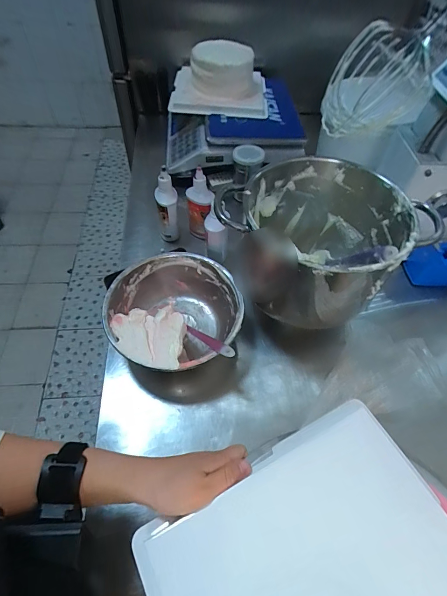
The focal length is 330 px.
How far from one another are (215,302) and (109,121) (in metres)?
1.932

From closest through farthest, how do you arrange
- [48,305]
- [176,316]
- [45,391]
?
[176,316] < [45,391] < [48,305]

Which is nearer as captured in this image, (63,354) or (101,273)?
(63,354)

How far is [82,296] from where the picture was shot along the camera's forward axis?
59.33 inches

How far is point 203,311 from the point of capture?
1.955ft

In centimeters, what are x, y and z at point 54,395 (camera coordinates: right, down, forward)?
(-64.7, 37.2, 126.0)

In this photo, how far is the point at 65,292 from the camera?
1518mm

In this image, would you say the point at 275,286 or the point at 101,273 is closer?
the point at 275,286

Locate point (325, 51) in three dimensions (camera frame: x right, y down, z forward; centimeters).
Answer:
(28.0, -67.6, 90.4)

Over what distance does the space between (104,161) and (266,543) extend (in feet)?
7.048

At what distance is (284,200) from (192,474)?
0.443 meters

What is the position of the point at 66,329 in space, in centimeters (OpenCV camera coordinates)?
(-67.0, 13.4, 140.2)

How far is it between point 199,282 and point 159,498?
36.8 cm

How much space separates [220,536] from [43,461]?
0.574ft

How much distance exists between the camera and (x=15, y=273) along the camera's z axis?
1526mm

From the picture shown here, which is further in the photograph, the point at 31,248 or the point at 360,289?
the point at 31,248

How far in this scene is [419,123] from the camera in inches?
23.79

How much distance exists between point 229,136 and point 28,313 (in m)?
1.192

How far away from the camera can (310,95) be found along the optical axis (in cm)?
98.7

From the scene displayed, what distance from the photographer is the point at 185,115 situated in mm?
784

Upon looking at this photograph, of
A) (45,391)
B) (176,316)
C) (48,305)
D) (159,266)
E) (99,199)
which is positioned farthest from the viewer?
(99,199)

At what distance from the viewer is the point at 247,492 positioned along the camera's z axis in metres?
0.312

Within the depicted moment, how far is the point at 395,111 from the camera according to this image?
0.596m
